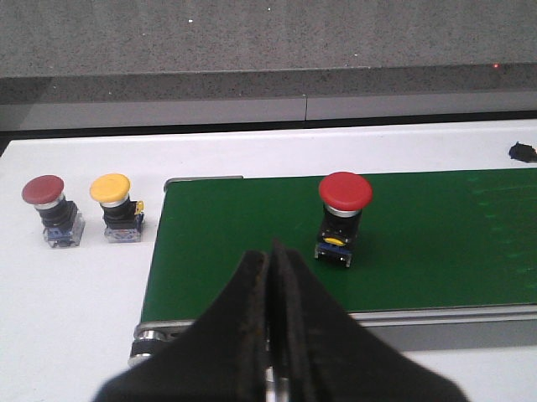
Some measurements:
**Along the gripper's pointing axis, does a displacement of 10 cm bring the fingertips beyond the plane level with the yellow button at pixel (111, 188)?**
no

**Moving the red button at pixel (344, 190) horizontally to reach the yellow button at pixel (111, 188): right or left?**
left

